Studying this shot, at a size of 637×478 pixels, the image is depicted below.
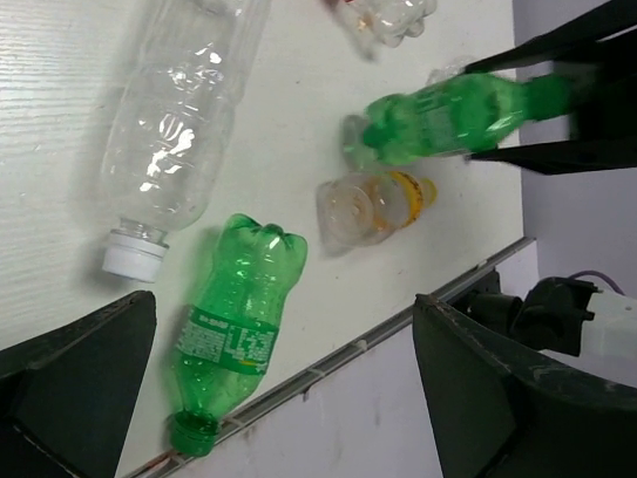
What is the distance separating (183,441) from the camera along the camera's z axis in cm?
28.8

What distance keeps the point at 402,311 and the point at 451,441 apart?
1.369ft

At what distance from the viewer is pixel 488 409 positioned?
0.089 metres

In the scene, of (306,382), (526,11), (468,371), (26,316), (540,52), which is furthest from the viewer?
(526,11)

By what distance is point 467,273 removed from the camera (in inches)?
25.97

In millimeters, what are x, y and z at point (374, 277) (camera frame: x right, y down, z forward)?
(58, 39, 477)

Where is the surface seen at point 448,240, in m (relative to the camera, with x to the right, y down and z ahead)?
(0.167, 0.003, 0.599)

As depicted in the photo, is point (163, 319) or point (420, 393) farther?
point (420, 393)

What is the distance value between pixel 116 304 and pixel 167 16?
228 millimetres

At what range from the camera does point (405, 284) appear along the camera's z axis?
20.66 inches

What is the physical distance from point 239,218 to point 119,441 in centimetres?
19.5

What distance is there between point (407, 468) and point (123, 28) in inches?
20.68

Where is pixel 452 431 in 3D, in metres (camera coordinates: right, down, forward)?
(0.032, 0.046, 0.110)

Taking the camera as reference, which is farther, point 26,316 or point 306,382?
point 306,382

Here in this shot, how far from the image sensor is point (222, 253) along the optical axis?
292 millimetres

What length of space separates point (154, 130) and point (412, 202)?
0.804ft

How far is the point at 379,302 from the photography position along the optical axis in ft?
1.597

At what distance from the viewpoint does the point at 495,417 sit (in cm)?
8.6

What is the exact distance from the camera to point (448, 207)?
59.6 cm

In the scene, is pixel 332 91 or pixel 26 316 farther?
pixel 332 91

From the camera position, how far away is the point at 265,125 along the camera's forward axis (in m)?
0.361

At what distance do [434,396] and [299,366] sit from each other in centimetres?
28.5

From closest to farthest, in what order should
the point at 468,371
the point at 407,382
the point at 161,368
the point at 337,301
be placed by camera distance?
the point at 468,371
the point at 161,368
the point at 337,301
the point at 407,382
